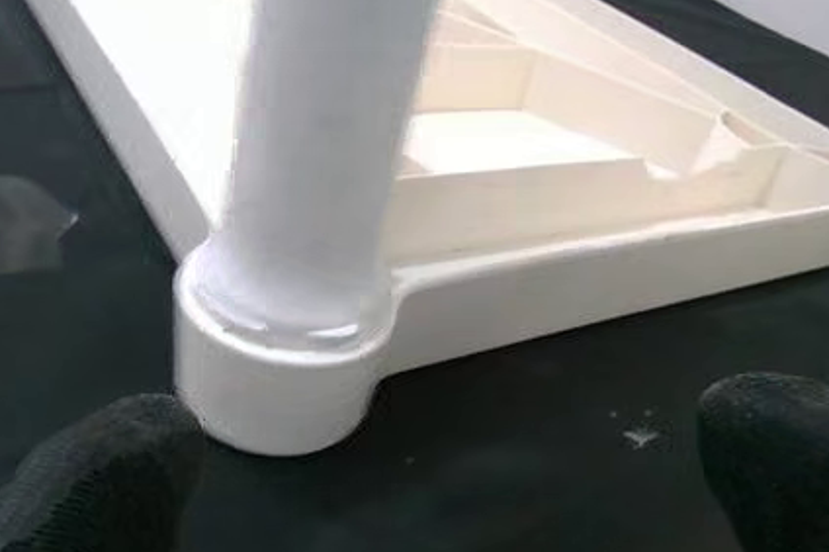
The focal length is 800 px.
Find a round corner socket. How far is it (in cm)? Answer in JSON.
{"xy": [266, 400], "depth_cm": 20.2}
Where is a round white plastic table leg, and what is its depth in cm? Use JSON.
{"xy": [284, 296], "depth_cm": 19.4}
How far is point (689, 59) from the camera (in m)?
0.449
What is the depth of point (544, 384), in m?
0.259
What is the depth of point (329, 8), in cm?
15.4
